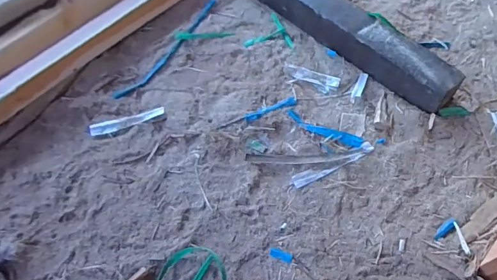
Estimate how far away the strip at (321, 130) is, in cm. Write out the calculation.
Edge pixels: (287, 114), (363, 143)
Real size ≈ 20.0 cm
Apparent size = √((363 - 287)² + (143 - 114)²) = 81 px
Focal length ≈ 390 px
Depth = focal length · real size / apparent size = 390 · 20.0 / 81 = 96.3 cm
